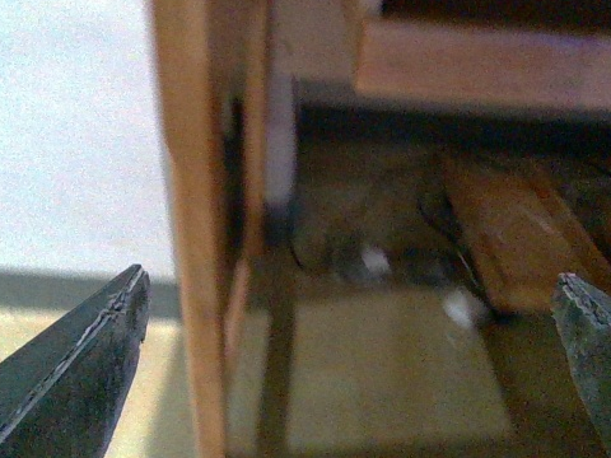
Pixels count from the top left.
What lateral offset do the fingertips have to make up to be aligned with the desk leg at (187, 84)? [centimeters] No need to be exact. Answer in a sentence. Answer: Measured sideways from the fingers, the position of the desk leg at (187, 84) is 9 centimeters to the left.
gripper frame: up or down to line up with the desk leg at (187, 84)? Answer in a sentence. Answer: In the gripper frame, the vertical direction toward the desk leg at (187, 84) is down.
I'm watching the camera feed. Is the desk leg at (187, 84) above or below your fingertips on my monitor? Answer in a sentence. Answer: In the image, the desk leg at (187, 84) is above the fingertips.
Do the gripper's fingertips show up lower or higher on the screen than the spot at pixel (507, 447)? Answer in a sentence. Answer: In the picture, the gripper's fingertips appear higher than the spot at pixel (507, 447).
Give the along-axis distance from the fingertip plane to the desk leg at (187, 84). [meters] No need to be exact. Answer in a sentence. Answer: The fingertips would come level with the desk leg at (187, 84) after a forward move of 0.27 meters.
